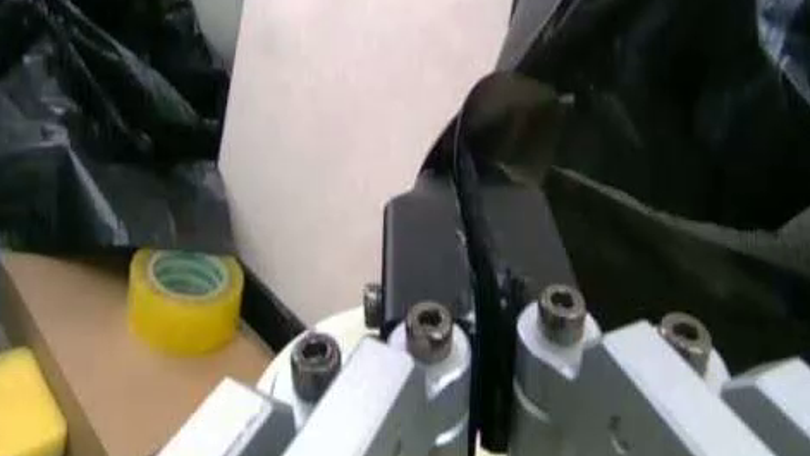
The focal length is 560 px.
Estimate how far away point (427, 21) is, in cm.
57.4
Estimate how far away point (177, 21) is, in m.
0.954
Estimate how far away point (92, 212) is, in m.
0.633
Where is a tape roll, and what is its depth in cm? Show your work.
Location: (184, 295)
Edges: (129, 299), (239, 306)
Apparent span = sqrt((239 - 129)^2 + (306 - 299)^2) = 110 px
Actual span: about 11.3 cm
Distance from the camera = focal length * actual span / apparent span = 560 * 11.3 / 110 = 57.5 cm
